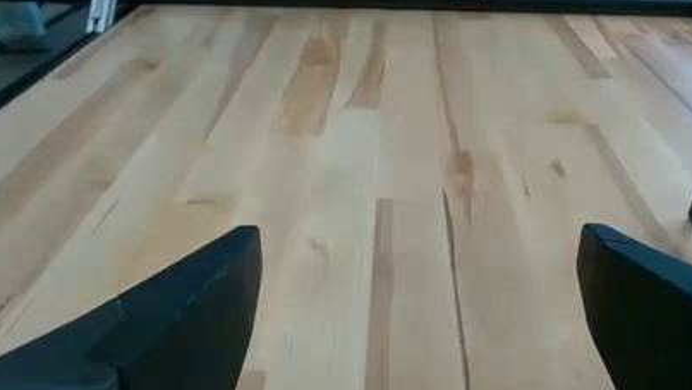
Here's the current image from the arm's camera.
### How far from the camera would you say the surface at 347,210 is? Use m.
0.37 meters

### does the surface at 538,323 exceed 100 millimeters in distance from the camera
yes

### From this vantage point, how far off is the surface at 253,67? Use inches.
23 inches

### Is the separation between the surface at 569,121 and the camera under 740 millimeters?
yes

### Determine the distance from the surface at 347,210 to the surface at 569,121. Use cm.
23 centimeters

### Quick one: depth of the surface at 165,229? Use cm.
36 centimeters

